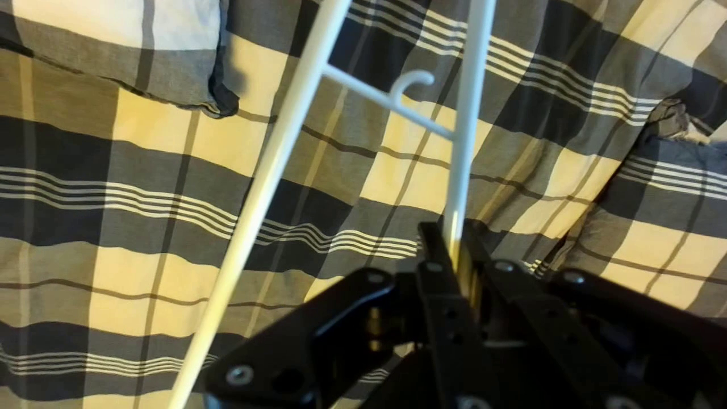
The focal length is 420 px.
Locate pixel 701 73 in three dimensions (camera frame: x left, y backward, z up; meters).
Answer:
(-0.453, -0.563, 0.179)

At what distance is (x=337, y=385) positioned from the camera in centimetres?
10.6

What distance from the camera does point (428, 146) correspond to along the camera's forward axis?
565 mm

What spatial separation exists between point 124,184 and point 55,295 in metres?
0.209

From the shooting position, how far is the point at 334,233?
0.604 meters

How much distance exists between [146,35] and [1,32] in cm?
9.1

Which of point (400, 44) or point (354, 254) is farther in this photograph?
point (354, 254)

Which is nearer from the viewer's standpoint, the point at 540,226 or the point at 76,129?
the point at 76,129

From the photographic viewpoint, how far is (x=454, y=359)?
0.081 metres

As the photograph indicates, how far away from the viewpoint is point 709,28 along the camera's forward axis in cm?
52.5

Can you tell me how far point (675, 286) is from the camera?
0.743 m

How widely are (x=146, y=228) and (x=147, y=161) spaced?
0.321ft

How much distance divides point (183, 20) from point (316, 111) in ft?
0.589

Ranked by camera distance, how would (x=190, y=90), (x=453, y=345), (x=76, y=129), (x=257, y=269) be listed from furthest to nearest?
1. (x=257, y=269)
2. (x=76, y=129)
3. (x=190, y=90)
4. (x=453, y=345)

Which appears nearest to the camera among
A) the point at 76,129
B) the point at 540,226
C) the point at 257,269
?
the point at 76,129

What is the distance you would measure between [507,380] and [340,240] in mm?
537

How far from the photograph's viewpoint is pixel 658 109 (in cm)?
58.8

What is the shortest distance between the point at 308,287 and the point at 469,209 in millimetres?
281

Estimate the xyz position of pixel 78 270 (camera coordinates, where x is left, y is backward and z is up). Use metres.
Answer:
(0.377, -0.547, -0.085)

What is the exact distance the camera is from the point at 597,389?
0.236ft

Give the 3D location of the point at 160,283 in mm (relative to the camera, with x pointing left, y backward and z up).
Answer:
(288, -586, -108)

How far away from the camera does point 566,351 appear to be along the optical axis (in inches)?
3.32

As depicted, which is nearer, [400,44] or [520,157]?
[400,44]
